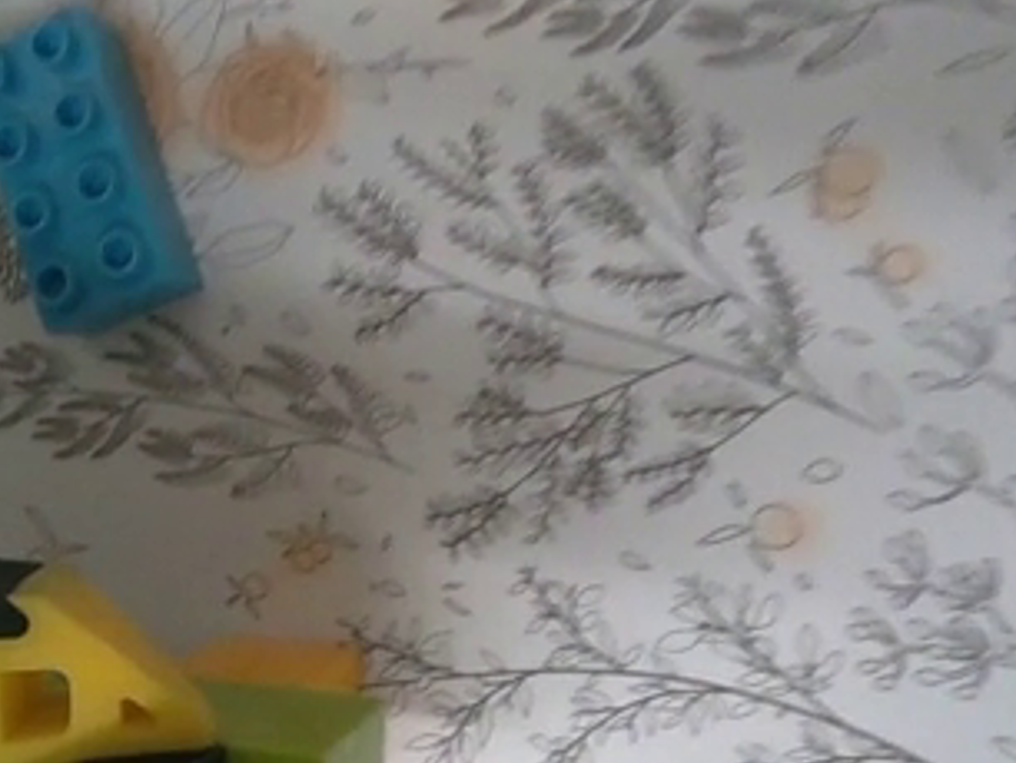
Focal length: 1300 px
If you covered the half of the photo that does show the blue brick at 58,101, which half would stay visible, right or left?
right
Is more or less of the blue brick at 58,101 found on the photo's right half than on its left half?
less
